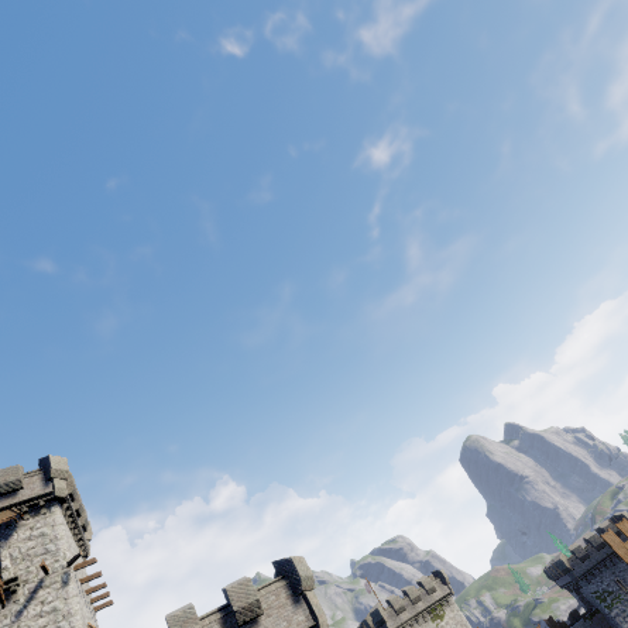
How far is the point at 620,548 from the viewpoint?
96.5 ft

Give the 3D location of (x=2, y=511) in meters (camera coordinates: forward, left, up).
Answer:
(28.02, 20.33, -13.07)

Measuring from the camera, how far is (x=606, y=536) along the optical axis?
29919 millimetres

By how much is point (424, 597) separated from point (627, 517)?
2901 centimetres

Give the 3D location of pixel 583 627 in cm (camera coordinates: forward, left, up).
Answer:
(5256, -3373, -3952)

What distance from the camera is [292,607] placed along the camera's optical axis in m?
21.6

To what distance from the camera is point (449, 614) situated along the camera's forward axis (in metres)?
52.0

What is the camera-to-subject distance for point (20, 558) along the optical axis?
86.4 ft

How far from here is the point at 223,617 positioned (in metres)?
20.8

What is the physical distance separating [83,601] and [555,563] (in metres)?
56.8

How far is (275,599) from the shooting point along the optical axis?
21830 millimetres

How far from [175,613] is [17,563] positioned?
42.6 feet

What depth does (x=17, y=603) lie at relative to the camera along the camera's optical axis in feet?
80.2

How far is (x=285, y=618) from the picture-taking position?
21.2m

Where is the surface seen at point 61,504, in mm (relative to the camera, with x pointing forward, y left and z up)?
(30116, 17657, -13520)

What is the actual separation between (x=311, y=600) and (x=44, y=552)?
690 inches

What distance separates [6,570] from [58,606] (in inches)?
157

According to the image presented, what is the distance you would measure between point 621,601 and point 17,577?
65145mm
